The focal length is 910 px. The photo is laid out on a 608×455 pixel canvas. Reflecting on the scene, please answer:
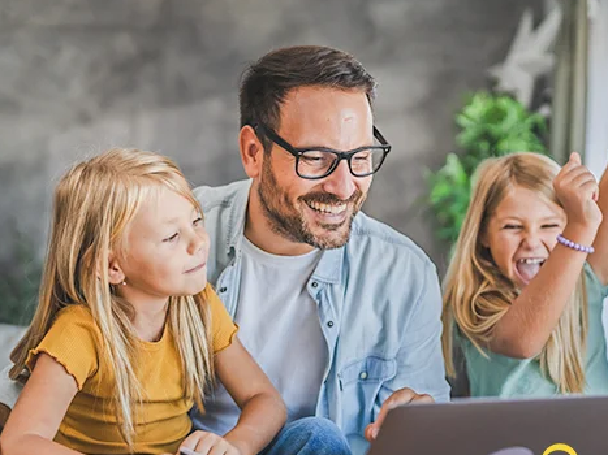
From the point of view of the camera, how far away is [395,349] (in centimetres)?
173

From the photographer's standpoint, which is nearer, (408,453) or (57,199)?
(408,453)

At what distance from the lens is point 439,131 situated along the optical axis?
5.20 metres

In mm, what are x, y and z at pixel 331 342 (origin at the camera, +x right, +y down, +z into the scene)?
(50, 212, 1670)

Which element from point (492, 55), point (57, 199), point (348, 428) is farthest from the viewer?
point (492, 55)

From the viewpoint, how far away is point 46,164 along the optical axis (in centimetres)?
535

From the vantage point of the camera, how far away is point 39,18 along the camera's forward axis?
208 inches

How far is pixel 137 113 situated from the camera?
529 centimetres

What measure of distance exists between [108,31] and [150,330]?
164 inches

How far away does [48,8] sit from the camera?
17.3 feet

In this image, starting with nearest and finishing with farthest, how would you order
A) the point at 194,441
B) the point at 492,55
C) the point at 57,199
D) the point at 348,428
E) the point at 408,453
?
the point at 408,453, the point at 194,441, the point at 57,199, the point at 348,428, the point at 492,55

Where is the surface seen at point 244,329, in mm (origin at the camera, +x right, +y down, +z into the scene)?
(-112, 192, 1701)

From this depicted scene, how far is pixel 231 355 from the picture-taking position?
1.50 m

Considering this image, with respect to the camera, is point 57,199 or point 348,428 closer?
point 57,199

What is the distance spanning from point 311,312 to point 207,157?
3.65 metres

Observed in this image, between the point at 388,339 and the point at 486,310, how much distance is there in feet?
0.87

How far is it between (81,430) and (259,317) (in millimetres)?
421

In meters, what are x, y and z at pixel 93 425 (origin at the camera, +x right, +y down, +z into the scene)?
(-0.33, 0.31, 1.41)

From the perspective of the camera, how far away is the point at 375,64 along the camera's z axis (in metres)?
5.22

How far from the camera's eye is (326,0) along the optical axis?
524 cm

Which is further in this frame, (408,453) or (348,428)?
(348,428)

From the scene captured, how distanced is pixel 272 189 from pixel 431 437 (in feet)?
2.52

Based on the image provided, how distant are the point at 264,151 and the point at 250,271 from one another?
25cm
